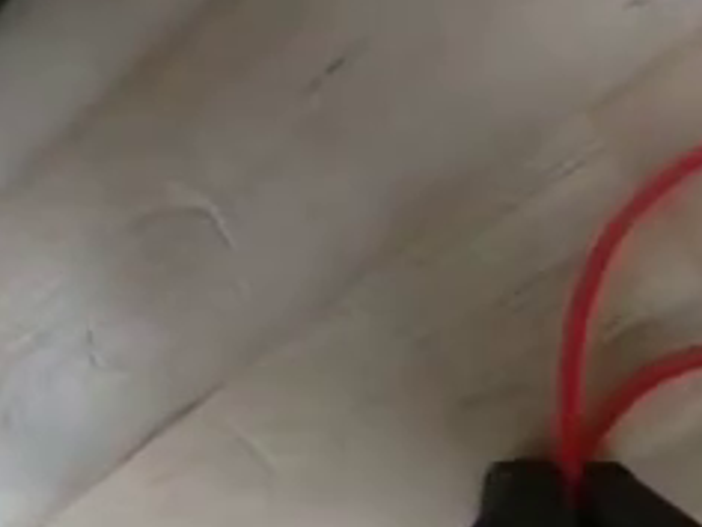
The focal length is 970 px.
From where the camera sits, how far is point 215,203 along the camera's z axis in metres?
0.09

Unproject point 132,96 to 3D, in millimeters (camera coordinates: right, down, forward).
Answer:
(-18, -14, 83)

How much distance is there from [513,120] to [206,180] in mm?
27

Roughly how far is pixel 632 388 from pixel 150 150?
4.7 cm

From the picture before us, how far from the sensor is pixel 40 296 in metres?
0.09

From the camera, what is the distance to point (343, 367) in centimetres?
8.8

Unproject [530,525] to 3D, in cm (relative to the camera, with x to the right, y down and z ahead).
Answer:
(1.6, 2.3, 8.4)

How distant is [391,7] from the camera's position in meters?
0.08

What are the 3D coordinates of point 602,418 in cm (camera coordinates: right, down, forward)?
(2.3, 1.4, 8.5)

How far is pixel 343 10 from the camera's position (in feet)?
0.26

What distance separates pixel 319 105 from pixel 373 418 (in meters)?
0.03

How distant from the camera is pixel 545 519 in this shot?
8.5cm

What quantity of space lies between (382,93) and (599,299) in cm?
2.6

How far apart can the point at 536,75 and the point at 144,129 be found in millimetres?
33

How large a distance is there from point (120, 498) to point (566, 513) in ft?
0.14

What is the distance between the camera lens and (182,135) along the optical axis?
8.3 centimetres

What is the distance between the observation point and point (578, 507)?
88mm

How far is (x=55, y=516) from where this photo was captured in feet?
0.32
